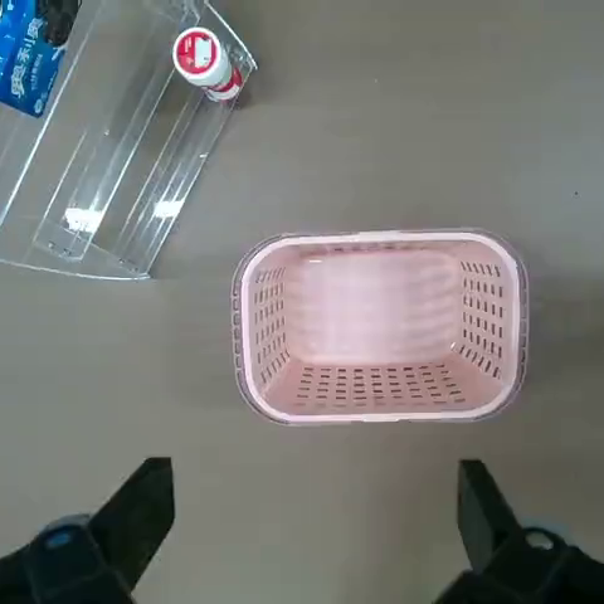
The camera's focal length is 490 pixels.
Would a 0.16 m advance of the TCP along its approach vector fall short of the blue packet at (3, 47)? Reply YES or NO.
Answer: YES
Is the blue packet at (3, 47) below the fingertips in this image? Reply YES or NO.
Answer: NO
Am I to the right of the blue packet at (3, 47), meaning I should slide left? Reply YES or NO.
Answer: YES
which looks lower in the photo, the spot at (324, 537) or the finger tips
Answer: the spot at (324, 537)
